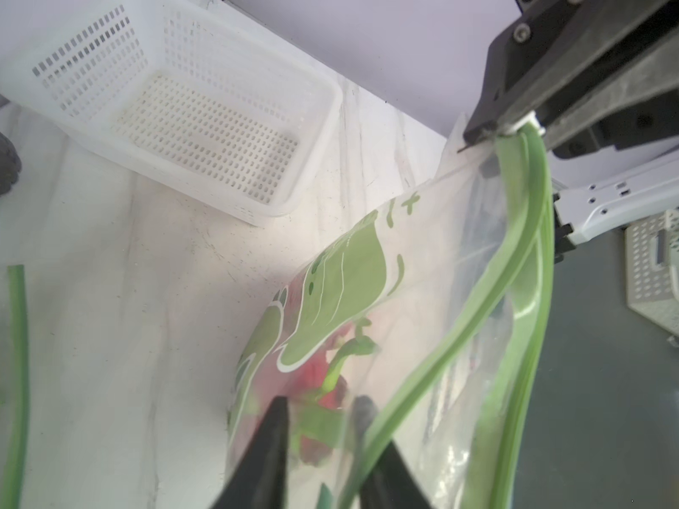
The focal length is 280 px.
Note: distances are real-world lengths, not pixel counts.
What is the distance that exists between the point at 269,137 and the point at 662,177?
1.738ft

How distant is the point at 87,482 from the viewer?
0.878 feet

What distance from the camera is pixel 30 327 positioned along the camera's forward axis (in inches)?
11.60

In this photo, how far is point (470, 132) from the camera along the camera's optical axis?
0.349 ft

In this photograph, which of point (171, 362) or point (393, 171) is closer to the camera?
point (171, 362)

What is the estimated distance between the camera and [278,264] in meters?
0.417

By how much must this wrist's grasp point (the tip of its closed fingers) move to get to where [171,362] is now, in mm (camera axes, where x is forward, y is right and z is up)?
(232, -194, -69)

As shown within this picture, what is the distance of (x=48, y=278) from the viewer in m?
0.317

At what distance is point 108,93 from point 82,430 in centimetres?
41.9

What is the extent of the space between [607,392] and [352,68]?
0.790 m

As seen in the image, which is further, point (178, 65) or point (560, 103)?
point (178, 65)

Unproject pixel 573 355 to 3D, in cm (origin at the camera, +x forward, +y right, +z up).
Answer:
(53.6, 41.8, -16.9)

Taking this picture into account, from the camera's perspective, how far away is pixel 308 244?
0.446 meters

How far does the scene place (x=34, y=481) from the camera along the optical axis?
25.5 centimetres

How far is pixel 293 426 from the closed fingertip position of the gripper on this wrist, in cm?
1.3

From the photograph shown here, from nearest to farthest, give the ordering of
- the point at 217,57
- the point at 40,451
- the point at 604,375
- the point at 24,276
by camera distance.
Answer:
1. the point at 40,451
2. the point at 24,276
3. the point at 217,57
4. the point at 604,375

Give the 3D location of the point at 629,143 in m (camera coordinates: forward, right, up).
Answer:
(0.141, 0.136, 0.049)

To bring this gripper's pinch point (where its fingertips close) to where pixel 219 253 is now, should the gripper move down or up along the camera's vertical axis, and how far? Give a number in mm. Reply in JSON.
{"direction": "up", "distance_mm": 51}

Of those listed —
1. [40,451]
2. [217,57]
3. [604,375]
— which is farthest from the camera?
[604,375]

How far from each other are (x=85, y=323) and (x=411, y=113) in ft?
2.387

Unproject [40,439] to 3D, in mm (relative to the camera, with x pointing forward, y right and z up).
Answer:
(267, -295, -171)

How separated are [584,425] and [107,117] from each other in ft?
2.863

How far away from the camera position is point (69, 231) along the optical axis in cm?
34.2

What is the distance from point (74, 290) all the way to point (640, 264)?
100.6 cm

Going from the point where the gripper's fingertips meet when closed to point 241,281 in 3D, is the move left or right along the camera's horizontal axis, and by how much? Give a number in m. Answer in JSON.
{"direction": "left", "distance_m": 0.133}

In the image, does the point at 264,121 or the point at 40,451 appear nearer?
the point at 40,451

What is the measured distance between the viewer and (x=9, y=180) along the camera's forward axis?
328 millimetres
